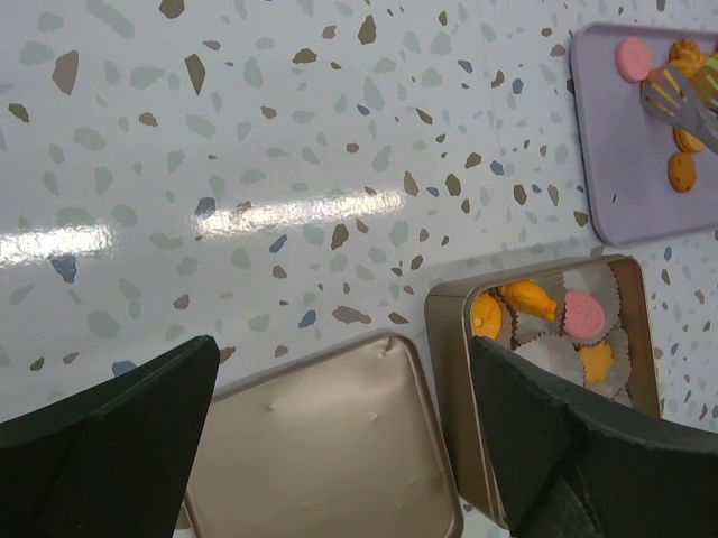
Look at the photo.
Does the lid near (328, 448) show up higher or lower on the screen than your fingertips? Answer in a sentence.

The lid near (328, 448) is lower in the frame.

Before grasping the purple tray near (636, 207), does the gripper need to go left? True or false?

false

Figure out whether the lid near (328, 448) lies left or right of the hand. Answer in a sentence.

To reach the lid near (328, 448), the hand has to go left.

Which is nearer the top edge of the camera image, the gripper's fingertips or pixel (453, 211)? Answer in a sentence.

Pixel (453, 211) is closer to the top edge than the gripper's fingertips.

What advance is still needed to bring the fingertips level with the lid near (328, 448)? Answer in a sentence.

Along where the gripper points, the separation between its tips and the lid near (328, 448) is 3.6 cm.

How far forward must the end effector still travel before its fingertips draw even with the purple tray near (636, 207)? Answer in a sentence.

Only counting the approach direction, the purple tray near (636, 207) is forward of the fingertip plane by 26.6 cm.

